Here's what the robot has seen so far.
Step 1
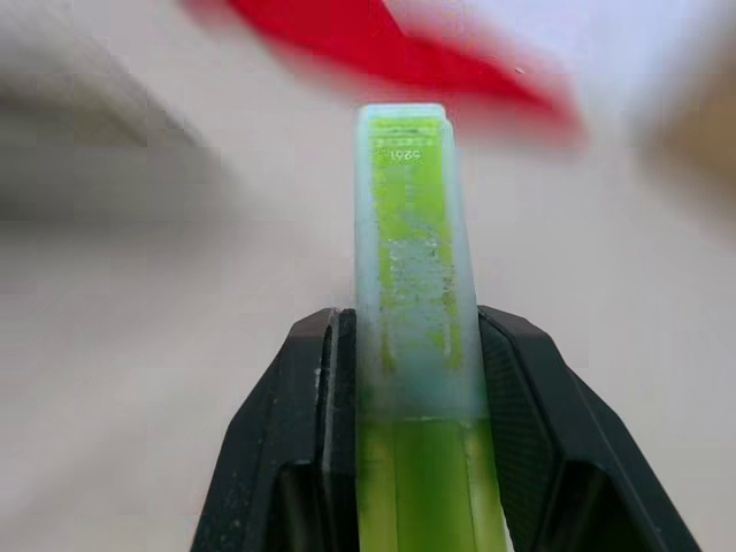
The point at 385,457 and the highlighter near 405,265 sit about 0.036 metres from each other.
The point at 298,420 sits 0.061 metres from the camera.
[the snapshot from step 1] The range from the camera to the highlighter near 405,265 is 0.091 metres.
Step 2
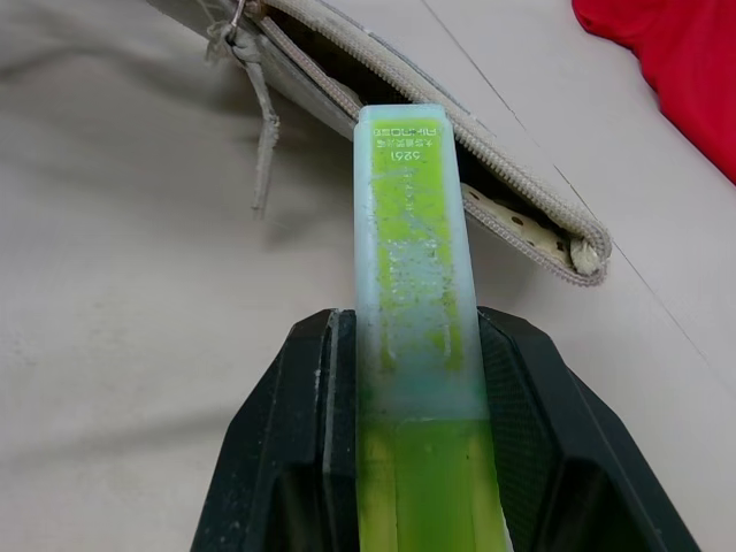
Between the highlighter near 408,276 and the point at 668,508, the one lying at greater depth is the highlighter near 408,276.
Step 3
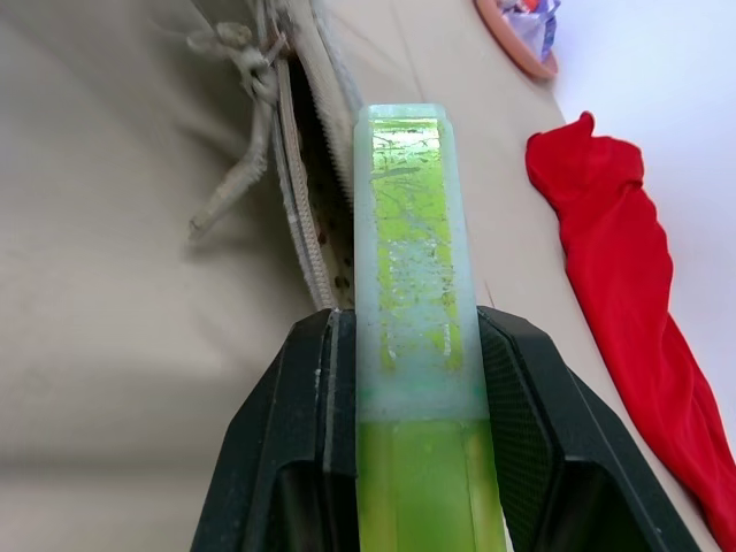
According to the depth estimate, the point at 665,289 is 0.457 metres from the camera.
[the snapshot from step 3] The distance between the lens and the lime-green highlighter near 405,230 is 0.096 metres.
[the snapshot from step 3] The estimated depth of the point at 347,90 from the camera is 0.129 metres.
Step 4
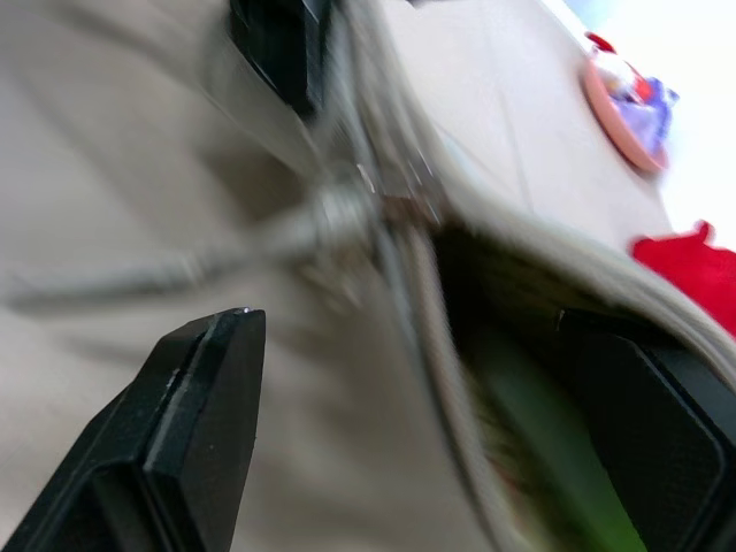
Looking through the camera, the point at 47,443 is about 0.106 metres away.
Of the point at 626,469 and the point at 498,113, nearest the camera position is the point at 626,469.
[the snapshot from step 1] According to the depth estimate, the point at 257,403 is 0.069 metres from the camera.
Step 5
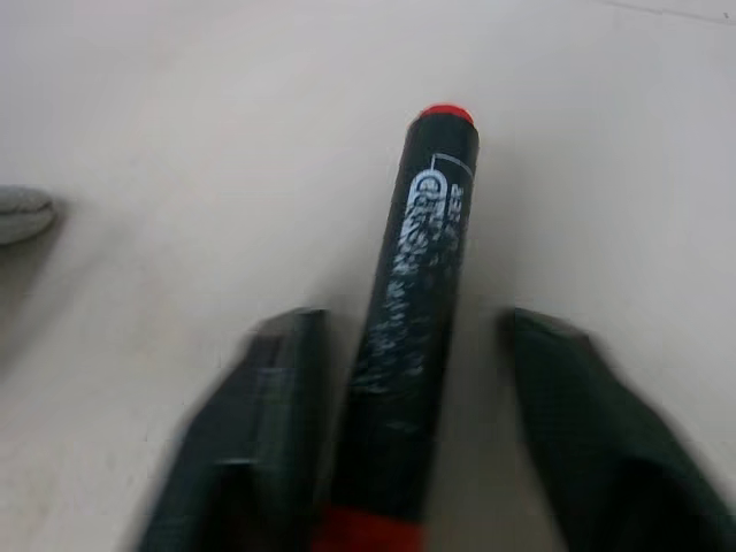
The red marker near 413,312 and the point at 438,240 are 0.015 metres apart.
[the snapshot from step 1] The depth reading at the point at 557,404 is 0.063 metres.
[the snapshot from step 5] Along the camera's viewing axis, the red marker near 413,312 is 0.082 metres out.
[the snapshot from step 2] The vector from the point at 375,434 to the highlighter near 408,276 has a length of 0.031 metres.
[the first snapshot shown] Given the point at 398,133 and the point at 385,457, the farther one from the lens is the point at 398,133.
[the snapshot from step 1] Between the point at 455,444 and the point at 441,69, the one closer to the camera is the point at 455,444.
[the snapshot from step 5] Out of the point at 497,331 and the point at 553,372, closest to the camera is the point at 553,372.
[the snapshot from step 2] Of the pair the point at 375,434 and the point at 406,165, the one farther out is the point at 406,165.
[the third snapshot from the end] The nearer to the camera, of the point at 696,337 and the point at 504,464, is the point at 504,464.
